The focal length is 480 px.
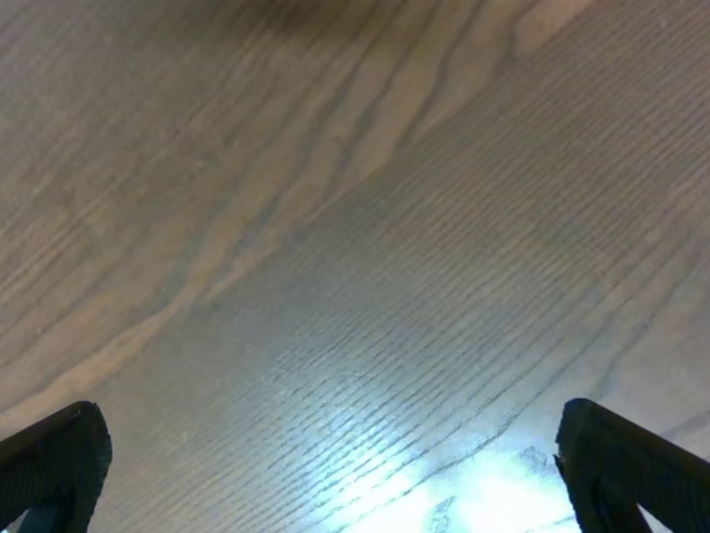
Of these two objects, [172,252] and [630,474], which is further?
[172,252]

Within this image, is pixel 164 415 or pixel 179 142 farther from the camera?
pixel 164 415

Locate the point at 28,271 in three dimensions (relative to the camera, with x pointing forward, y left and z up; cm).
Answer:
(28.1, 20.1, -0.3)

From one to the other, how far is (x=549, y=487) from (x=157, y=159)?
29.9 centimetres

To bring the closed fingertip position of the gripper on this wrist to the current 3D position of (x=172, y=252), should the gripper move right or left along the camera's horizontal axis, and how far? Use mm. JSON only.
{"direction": "left", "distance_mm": 102}

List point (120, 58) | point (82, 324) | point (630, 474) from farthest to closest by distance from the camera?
point (82, 324)
point (120, 58)
point (630, 474)

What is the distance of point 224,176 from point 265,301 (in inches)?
2.98

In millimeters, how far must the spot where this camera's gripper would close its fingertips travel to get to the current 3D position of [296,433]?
207

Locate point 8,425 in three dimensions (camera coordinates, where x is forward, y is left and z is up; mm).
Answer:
(294, 224, -103)

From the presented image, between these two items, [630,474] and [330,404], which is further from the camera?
[330,404]

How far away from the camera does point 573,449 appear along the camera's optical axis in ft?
0.326

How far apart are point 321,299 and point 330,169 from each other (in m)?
0.074

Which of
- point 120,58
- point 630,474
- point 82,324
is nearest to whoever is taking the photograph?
point 630,474

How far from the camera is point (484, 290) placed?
275 millimetres

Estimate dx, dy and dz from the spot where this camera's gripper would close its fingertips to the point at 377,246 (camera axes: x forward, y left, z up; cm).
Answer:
(17.9, -1.9, 4.6)

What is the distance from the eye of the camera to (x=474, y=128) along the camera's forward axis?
0.264 meters

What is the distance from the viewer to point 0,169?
27.4cm

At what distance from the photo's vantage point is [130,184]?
10.73 inches

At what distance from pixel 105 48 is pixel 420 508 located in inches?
12.91

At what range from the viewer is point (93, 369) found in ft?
0.943

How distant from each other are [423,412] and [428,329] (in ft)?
0.164

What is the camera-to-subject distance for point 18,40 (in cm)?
26.4

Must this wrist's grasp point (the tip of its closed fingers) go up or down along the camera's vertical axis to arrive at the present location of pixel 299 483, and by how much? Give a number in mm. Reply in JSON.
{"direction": "down", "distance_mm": 99}

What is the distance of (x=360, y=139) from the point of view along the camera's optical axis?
0.266 meters

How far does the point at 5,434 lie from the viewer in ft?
0.967

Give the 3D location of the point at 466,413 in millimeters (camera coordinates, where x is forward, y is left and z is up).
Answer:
(284, -64, -86)

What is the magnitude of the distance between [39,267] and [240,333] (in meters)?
0.131
